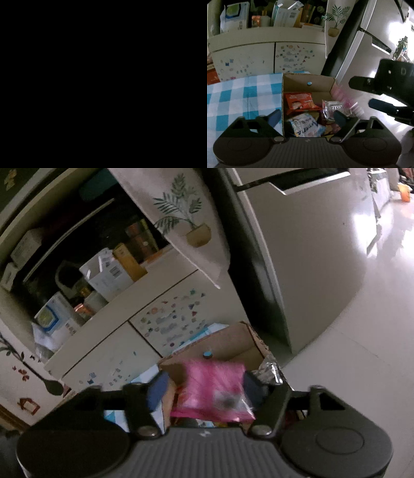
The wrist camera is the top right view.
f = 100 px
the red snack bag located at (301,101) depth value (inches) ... 10.3
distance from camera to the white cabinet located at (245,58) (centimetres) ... 29.4
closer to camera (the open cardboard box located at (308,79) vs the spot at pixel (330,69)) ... open cardboard box located at (308,79)
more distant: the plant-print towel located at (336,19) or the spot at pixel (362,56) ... spot at pixel (362,56)
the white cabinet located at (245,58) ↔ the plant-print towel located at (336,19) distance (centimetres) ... 38.8
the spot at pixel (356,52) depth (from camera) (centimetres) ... 38.5
